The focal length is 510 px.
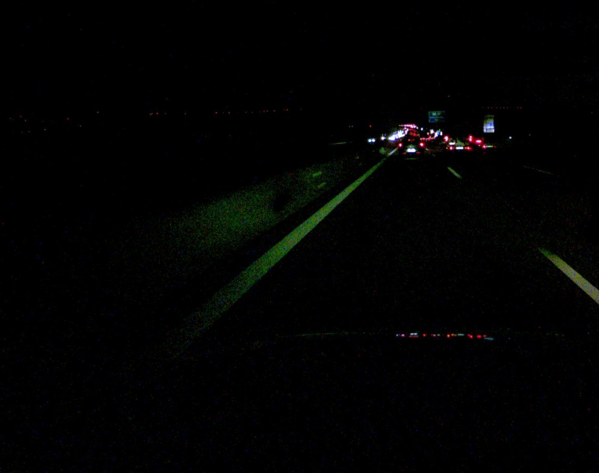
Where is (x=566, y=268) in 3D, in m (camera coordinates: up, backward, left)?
(-0.40, -5.49, -2.95)

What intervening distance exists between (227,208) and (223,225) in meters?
0.36

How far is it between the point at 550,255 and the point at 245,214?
4547 millimetres

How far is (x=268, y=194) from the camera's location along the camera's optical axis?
382 inches

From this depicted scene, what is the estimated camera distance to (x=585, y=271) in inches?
209

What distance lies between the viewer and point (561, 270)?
18.2ft

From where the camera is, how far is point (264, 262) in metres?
6.63

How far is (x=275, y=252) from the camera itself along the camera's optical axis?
7094mm

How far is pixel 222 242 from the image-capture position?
23.4ft

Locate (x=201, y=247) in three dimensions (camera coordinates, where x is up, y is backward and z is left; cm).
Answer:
(-9, -662, 114)

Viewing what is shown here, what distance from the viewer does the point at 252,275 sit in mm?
6111

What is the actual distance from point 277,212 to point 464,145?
2901 cm

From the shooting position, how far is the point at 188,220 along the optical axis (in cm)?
648

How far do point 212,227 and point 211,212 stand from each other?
217mm

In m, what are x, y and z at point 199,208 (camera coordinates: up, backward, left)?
(0.37, -6.82, 1.22)

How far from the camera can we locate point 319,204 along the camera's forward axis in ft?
39.0
